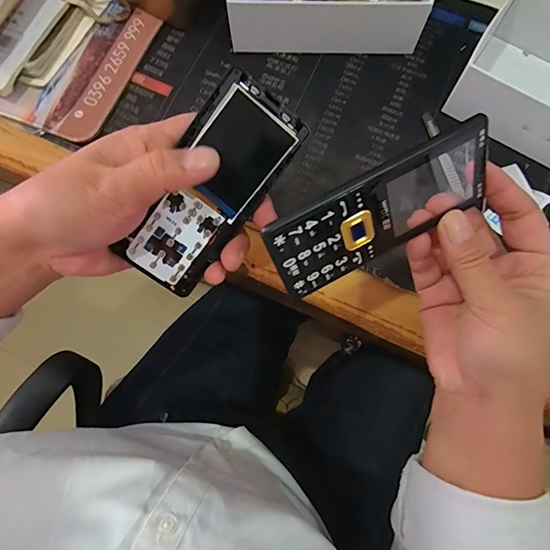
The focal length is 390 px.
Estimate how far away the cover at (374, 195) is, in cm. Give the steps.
Endpoints: (275, 268), (486, 158)
Physical span ≈ 12.6 cm
Span in the image = sqrt((486 - 275)^2 + (268 - 158)^2) = 238 px
Depth = focal length * physical span / span in the image = 390 * 12.6 / 238 = 20.6 cm
